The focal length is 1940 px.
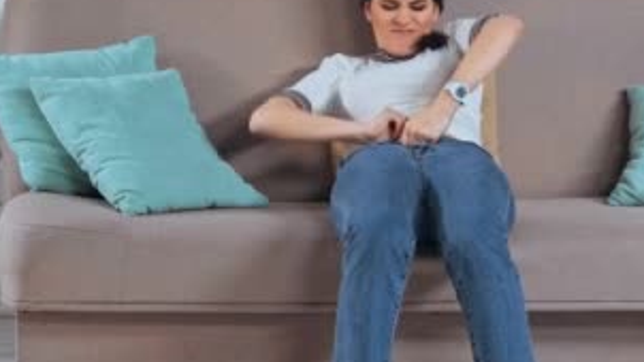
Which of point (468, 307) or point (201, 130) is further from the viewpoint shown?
point (201, 130)

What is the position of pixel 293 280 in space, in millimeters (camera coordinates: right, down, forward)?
(-57, 197, 3867)

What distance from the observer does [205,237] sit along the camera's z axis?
388 cm

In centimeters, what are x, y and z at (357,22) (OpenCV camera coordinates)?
(8, -37, 451)

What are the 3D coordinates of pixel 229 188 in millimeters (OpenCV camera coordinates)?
(-196, 16, 4116)

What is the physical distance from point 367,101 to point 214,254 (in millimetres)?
538

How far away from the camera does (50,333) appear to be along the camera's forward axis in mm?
3937

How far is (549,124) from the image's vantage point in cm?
448

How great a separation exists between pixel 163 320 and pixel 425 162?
626 mm

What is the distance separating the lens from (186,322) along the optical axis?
396 cm

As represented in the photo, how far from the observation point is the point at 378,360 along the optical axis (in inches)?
140

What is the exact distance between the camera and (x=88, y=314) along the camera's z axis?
12.9ft

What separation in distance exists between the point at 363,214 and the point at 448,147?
0.32 m

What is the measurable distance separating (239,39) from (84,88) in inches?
19.0

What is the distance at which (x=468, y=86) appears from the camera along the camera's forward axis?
159 inches

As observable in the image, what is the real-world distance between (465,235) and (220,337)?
0.62 metres

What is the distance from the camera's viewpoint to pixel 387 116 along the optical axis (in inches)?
156

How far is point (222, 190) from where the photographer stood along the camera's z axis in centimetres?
410

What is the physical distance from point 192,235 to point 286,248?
19cm

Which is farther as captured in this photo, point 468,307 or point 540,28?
point 540,28

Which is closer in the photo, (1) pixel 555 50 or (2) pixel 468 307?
(2) pixel 468 307
